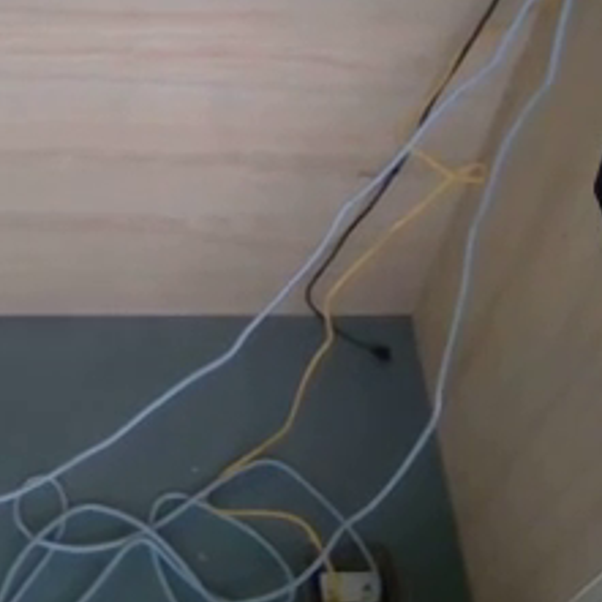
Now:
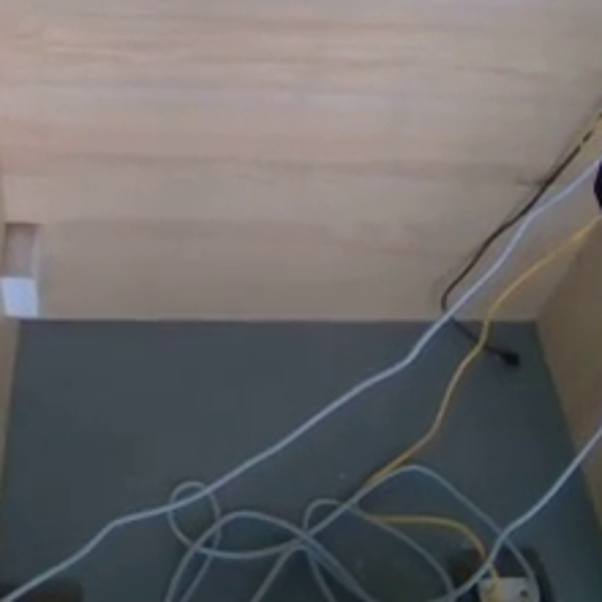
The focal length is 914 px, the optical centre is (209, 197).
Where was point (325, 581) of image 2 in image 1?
[164, 575]
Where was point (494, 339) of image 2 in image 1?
[353, 332]
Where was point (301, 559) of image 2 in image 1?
[142, 553]
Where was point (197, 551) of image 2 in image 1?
[38, 544]
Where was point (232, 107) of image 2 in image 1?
[52, 98]
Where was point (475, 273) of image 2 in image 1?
[335, 267]
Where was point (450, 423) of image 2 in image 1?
[310, 418]
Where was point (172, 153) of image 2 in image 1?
[2, 145]
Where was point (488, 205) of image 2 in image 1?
[335, 197]
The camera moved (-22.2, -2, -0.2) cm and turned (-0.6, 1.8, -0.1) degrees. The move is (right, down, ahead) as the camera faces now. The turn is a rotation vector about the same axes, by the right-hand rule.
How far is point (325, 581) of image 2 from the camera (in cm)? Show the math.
Same point in image 1: (164, 575)
Lens distortion: small
Corrected for the turn = (164, 575) rotated by (0.6, -1.8, 0.1) degrees = (135, 564)
Disparity in x = 135 - 325 = -190 px
Pixels from centre = 135 - 209 = -74 px
Depth = (focal length × move right - pixels from centre × move ahead) / disparity = (914 × (-22.2) - (-74) × (-0.2)) / (-190) = (-20290.8 - 14.8) / (-190) = -20305.6 / (-190) = 106.9 cm
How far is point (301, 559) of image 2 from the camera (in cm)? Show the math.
Same point in image 1: (142, 553)
Lens distortion: small
Corrected for the turn = (142, 553) rotated by (0.6, -1.8, 0.1) degrees = (113, 543)
Disparity in x = 113 - 301 = -188 px
Pixels from centre = 113 - 209 = -96 px
Depth = (focal length × move right - pixels from centre × move ahead) / disparity = (914 × (-22.2) - (-96) × (-0.2)) / (-188) = (-20290.8 - 19.2) / (-188) = -20310 / (-188) = 108.0 cm
